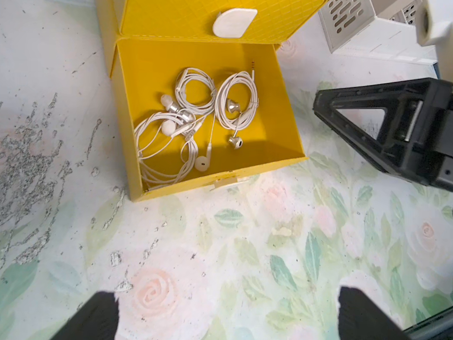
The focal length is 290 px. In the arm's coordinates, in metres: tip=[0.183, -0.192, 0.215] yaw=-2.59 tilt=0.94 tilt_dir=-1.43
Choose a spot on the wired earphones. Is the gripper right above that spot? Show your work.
Wired earphones: at (192, 116)
Where the gripper would land: (120, 266)
Offset right in the picture: about 0.057 m
Offset up in the picture: about 0.141 m
Picture right, in the arm's axes = (cos(yaw), sin(yaw)) = (cos(-2.59), sin(-2.59)) = (-0.852, -0.524)
Picture up, in the arm's axes = (-sin(yaw), cos(yaw)) = (0.524, -0.852)
Move = offset right * picture right + offset up * picture up = 0.057 * (-0.852, -0.524) + 0.141 * (0.524, -0.852) = (0.025, -0.150) m
Target = tip + move = (0.183, -0.192) + (0.025, -0.150) = (0.208, -0.342) m
Length of the move = sqrt(0.025^2 + (-0.150)^2) = 0.152 m
Lined up (within 0.02 m)? 0.152 >= 0.02, so no
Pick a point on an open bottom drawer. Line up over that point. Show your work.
Open bottom drawer: at (284, 121)
Where the gripper would land: (120, 266)
Offset right in the picture: about 0.162 m
Offset up in the picture: about 0.145 m
Picture right, in the arm's axes = (cos(yaw), sin(yaw)) = (cos(-2.59), sin(-2.59)) = (-0.852, -0.524)
Picture up, in the arm's axes = (-sin(yaw), cos(yaw)) = (0.524, -0.852)
Move = offset right * picture right + offset up * picture up = 0.162 * (-0.852, -0.524) + 0.145 * (0.524, -0.852) = (-0.062, -0.208) m
Target = tip + move = (0.183, -0.192) + (-0.062, -0.208) = (0.121, -0.400) m
Length of the move = sqrt((-0.062)^2 + (-0.208)^2) = 0.217 m
Lined up before moving (within 0.02 m)? 0.217 >= 0.02, so no
